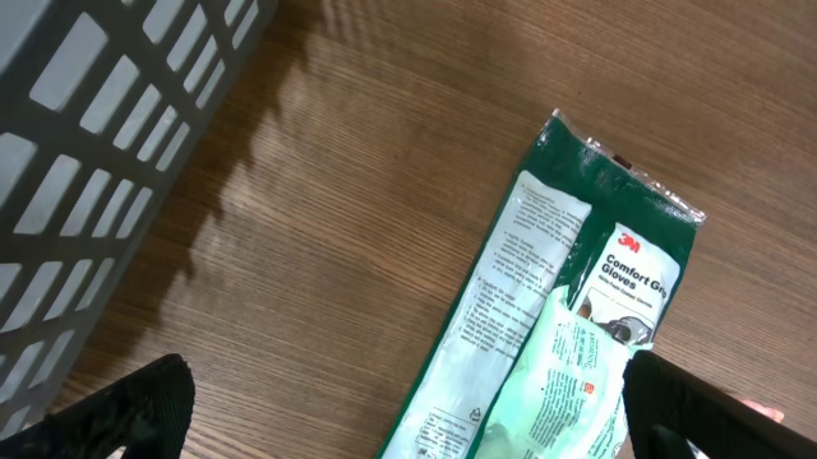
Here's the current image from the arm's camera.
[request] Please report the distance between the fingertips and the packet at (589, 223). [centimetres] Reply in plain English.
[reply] roughly 21.3 centimetres
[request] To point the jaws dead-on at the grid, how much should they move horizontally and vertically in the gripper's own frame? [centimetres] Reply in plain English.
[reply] 9.4 centimetres left and 6.1 centimetres up in the gripper frame.
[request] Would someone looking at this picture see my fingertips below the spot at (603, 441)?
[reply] No.
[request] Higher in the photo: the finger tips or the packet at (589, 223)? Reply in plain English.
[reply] The packet at (589, 223) is higher in the photo.
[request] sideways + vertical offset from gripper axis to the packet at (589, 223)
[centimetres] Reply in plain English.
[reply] To center the packet at (589, 223) on the tool axis, the gripper moves 11.7 centimetres right and 4.2 centimetres down.
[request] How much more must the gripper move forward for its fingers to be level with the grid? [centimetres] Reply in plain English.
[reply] That'd be 7.3 centimetres.
